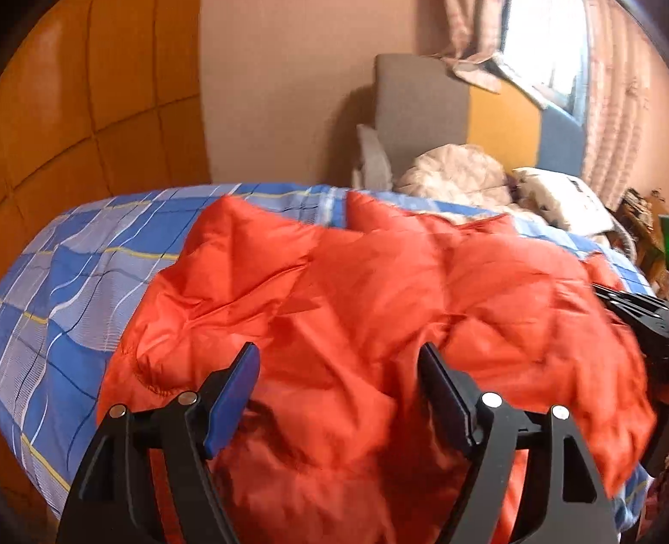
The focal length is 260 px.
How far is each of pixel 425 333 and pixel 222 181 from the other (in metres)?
1.618

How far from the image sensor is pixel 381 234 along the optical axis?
169 mm

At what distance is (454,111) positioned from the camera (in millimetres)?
794

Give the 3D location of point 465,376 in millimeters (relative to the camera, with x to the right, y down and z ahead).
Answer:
(46, 36, 80)

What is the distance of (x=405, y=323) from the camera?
127mm

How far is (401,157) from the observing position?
2.955 ft

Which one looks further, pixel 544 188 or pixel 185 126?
pixel 185 126

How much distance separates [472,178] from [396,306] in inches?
32.08

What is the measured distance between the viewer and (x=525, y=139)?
2.624 ft

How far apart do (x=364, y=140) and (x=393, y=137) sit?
195mm

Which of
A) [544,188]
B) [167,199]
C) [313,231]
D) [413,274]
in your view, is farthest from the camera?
[544,188]

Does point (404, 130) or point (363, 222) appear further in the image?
point (404, 130)

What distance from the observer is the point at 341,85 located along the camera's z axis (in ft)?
3.428

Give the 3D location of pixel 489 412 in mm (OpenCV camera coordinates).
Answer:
(46, 41, 60)

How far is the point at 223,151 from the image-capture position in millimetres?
1312

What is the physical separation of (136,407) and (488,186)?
0.994 metres

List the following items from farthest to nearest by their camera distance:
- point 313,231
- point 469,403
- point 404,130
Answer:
point 404,130
point 313,231
point 469,403

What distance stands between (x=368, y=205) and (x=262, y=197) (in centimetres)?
21.1

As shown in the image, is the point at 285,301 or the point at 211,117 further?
the point at 211,117

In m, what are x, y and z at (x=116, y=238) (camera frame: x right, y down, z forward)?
(-0.355, -0.057, 0.320)

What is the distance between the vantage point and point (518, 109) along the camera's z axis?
0.741 m

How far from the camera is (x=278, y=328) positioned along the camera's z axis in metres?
0.134

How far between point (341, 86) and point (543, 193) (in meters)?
0.996
